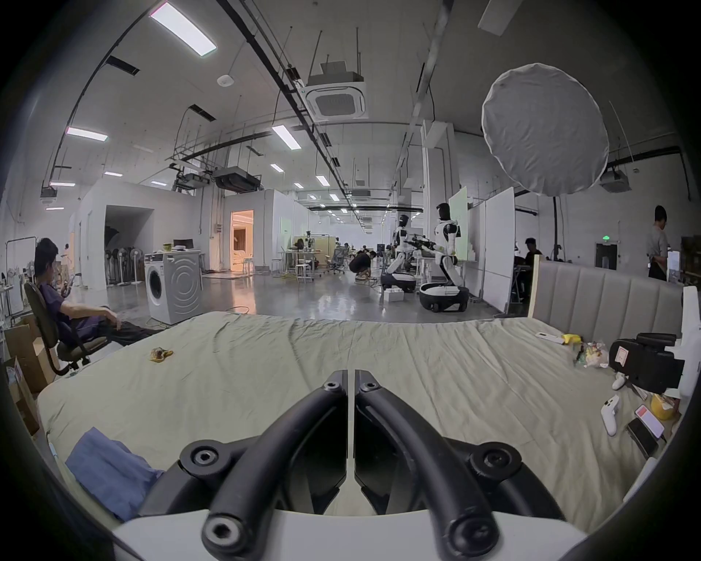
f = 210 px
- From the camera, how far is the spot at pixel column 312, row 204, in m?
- 7.63 m.
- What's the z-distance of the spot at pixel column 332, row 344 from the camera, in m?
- 0.76 m.
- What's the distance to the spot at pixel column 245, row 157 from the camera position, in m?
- 5.91 m.
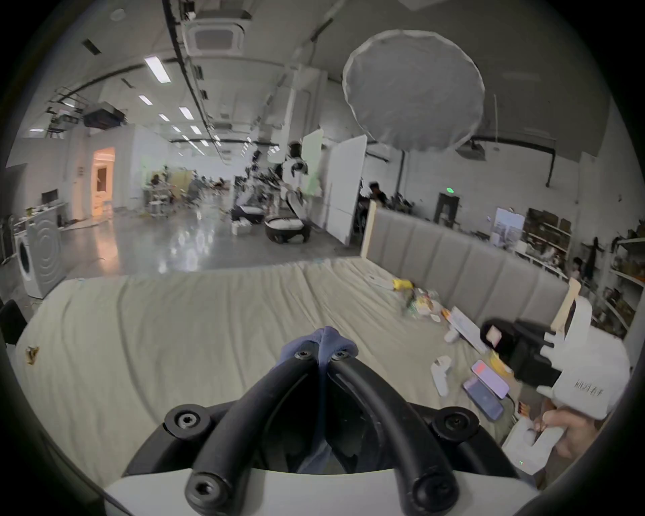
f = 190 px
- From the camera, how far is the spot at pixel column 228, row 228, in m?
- 3.37 m.
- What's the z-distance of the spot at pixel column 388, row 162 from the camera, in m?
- 7.09 m.
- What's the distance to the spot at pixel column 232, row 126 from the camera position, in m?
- 5.49 m.
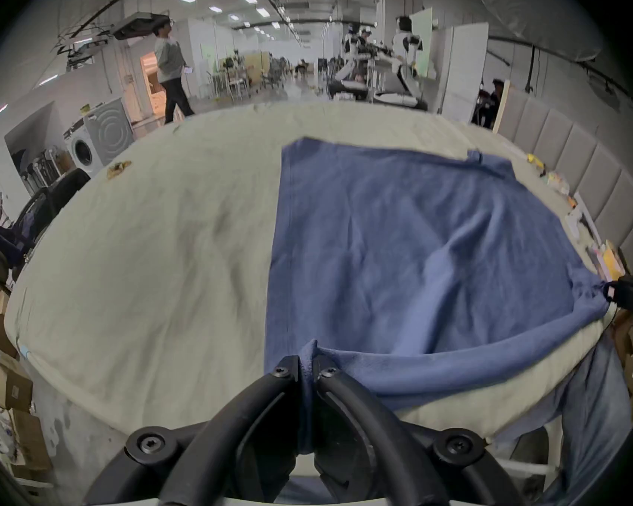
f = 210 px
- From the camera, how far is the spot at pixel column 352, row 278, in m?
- 0.20 m.
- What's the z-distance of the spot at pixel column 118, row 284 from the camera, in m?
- 0.18 m.
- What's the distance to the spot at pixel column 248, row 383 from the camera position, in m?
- 0.14 m.
